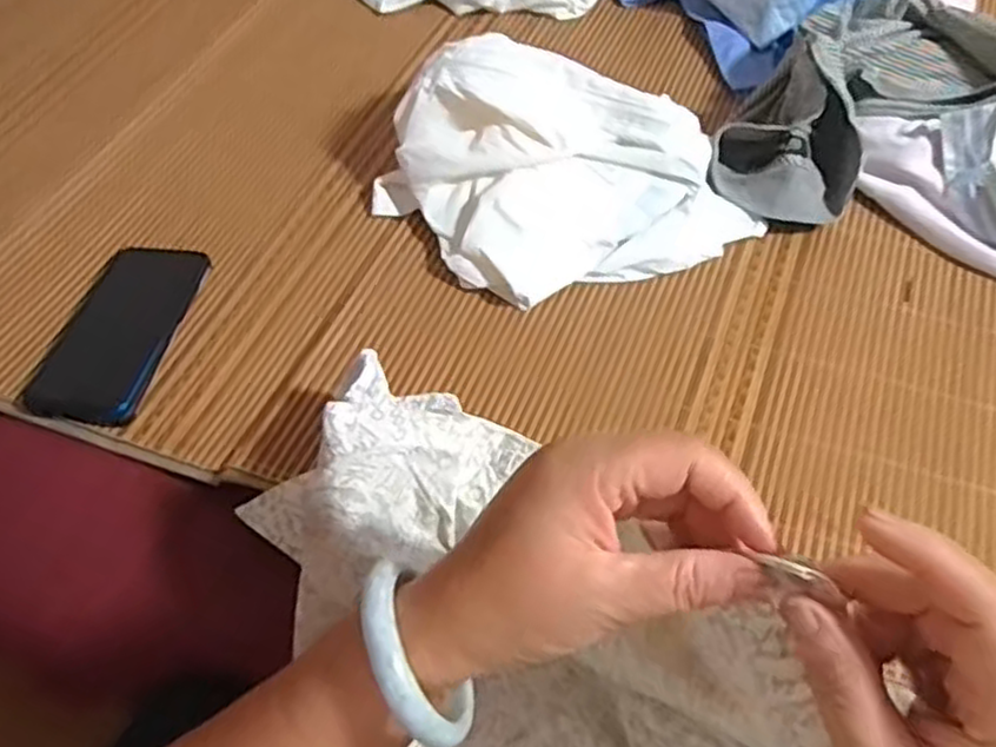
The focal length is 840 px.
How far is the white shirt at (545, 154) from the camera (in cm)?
64.6
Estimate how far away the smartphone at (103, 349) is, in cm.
62.5
